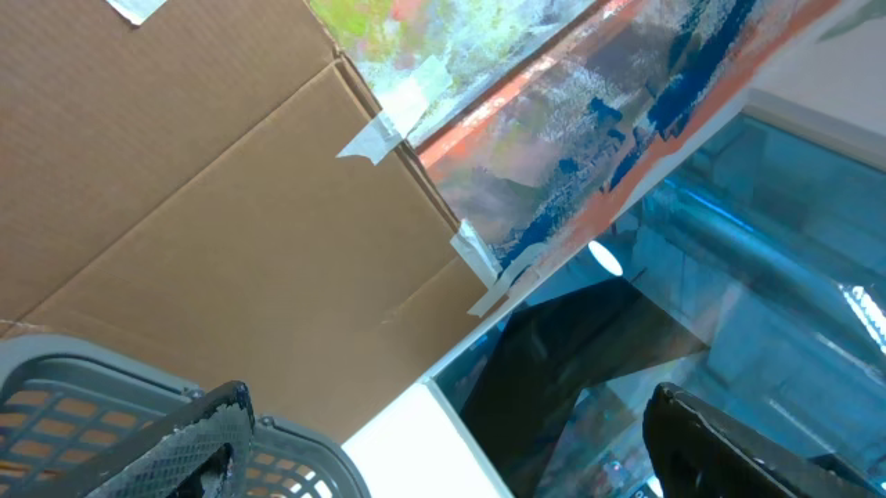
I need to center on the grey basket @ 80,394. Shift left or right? Left.
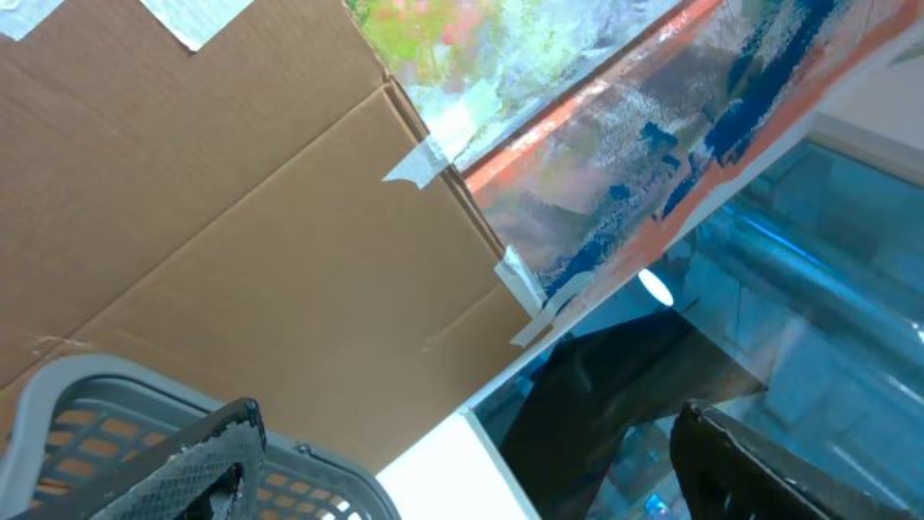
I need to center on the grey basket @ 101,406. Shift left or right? Left.
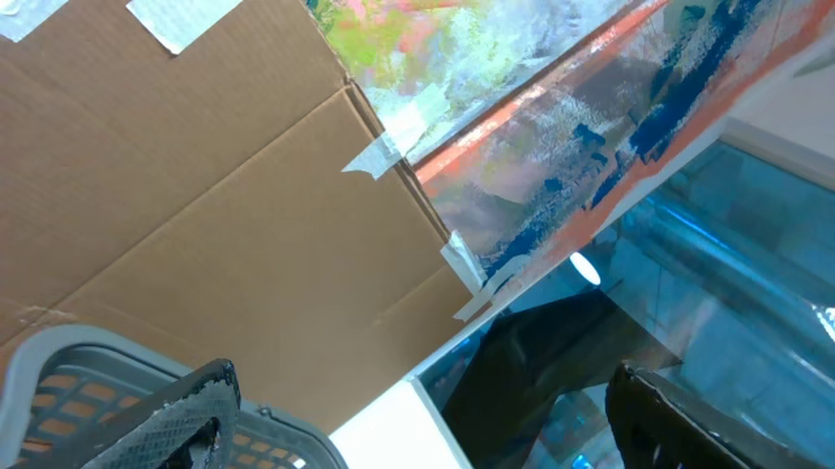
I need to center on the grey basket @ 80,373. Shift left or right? Left.
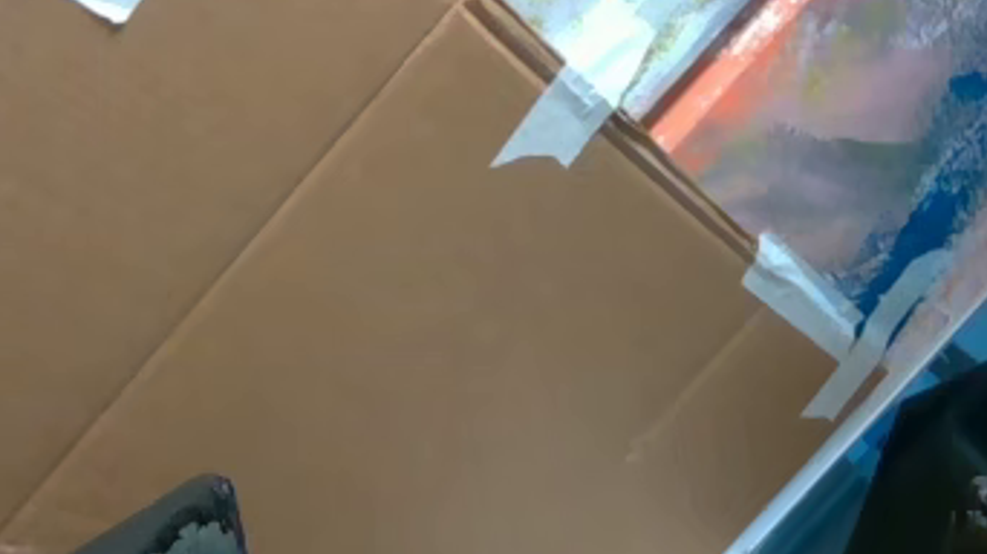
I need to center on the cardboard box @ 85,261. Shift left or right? Left.
